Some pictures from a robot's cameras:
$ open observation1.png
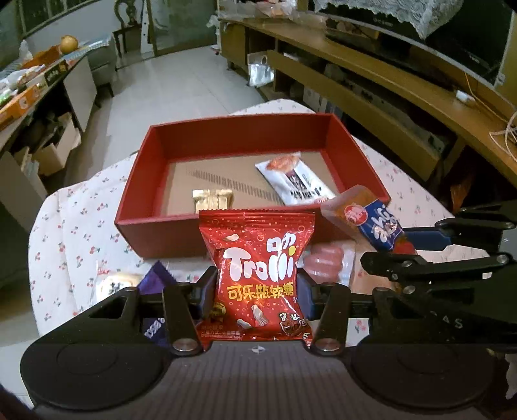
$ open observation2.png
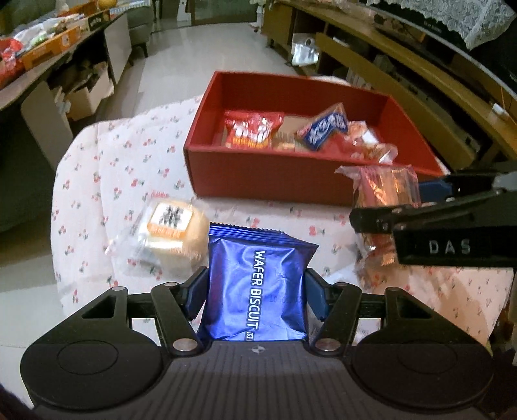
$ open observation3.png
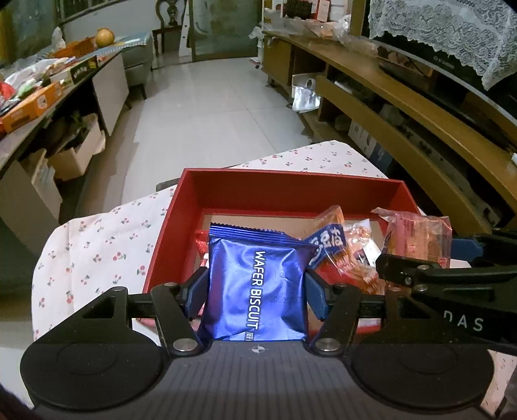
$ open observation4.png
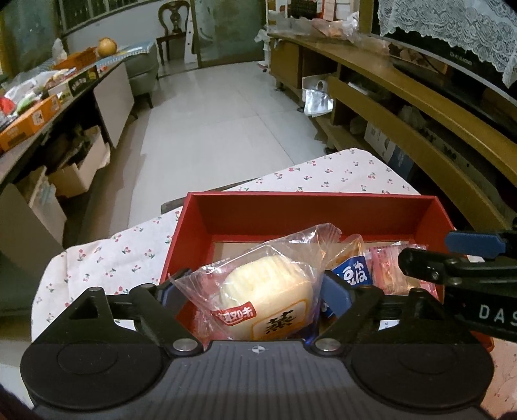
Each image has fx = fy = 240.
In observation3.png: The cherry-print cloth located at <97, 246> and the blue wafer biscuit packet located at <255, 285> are 0.25 m apart.
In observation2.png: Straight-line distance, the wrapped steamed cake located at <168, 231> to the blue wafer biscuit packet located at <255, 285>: 0.09 m.
